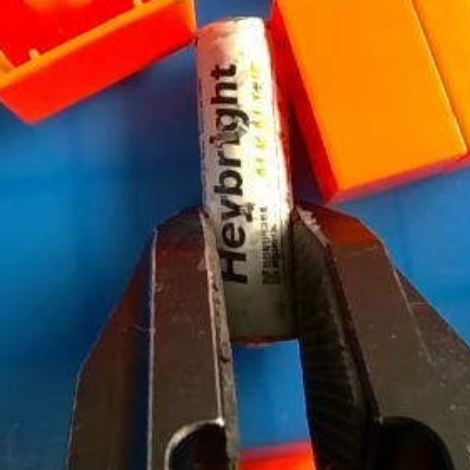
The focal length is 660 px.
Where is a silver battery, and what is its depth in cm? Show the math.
Pixel: (241, 124)
Endpoints: (234, 18), (259, 342)
Apparent size = √((259 − 234)² + (342 − 18)²) = 325 px
True size ≈ 4.9 cm
Distance = focal length × true size ÷ apparent size = 660 × 4.9 ÷ 325 = 10.0 cm
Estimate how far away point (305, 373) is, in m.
0.079
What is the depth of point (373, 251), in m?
0.077
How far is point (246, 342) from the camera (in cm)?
9.0
